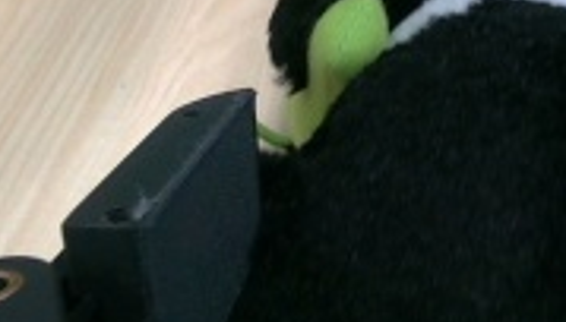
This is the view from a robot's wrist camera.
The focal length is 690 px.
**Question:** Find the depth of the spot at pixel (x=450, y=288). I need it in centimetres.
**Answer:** 10.4 cm

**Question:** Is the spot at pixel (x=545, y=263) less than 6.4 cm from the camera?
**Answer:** No

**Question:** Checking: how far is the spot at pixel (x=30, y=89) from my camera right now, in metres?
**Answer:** 0.301 m

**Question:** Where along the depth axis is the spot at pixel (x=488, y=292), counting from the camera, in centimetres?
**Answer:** 10.3 cm

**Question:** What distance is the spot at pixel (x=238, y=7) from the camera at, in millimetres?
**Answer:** 308 mm

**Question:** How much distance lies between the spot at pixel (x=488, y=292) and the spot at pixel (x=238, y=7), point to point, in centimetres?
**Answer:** 22.8 cm

